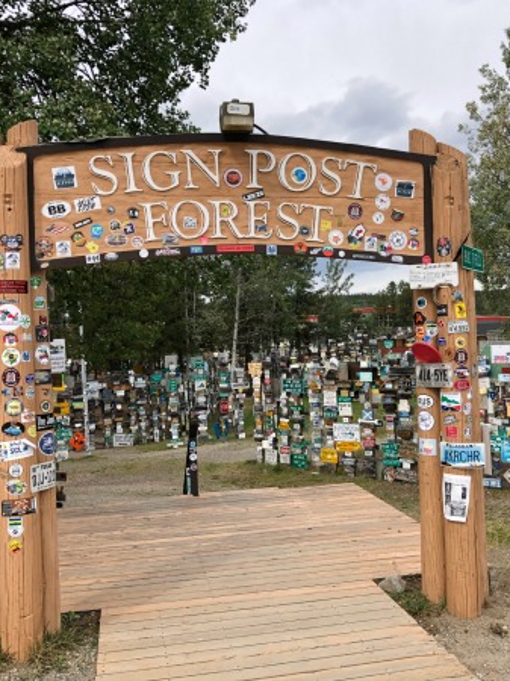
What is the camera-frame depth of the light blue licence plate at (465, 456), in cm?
510.9
